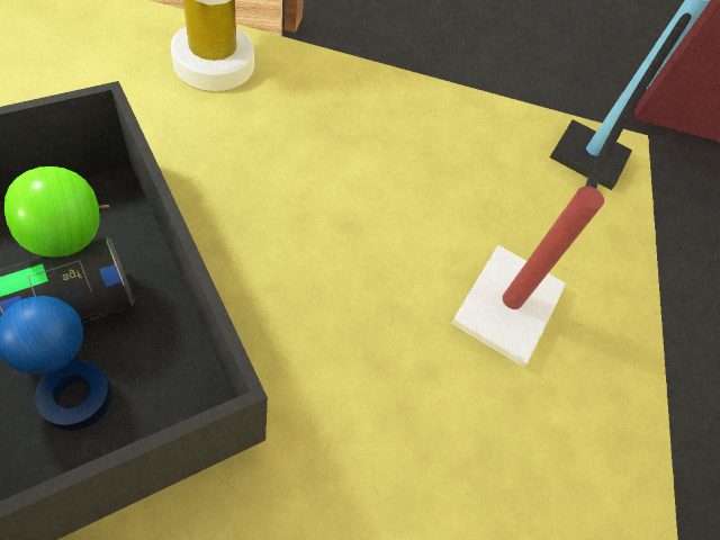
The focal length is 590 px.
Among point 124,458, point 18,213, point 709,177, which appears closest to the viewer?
point 124,458

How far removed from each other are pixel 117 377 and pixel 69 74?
0.438 meters

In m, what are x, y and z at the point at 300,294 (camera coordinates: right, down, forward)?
(-0.065, 0.027, 0.651)

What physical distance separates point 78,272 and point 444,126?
1.687ft

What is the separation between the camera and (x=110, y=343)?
58.7 cm

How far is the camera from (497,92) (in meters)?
2.285

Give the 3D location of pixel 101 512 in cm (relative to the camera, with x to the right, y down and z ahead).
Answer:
(-21.6, 20.3, 49.3)

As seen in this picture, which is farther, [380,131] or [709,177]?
[709,177]

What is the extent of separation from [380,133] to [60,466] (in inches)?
21.29

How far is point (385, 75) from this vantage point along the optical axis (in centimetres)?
86.2

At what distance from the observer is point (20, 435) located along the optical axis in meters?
0.530

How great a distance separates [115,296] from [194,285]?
78mm

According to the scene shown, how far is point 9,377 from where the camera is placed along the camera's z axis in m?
0.555

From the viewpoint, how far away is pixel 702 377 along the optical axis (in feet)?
5.721

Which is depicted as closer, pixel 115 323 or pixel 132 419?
pixel 132 419

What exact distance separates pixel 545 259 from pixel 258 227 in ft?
1.059

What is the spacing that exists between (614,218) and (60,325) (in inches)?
26.16

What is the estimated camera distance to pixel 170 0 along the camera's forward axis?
1577 mm

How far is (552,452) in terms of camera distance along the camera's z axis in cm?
59.8

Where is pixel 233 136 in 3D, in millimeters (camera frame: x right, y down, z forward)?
(-163, -171, 757)

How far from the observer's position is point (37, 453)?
52.4cm

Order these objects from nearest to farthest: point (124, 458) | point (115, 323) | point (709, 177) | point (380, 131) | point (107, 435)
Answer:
point (124, 458), point (107, 435), point (115, 323), point (380, 131), point (709, 177)
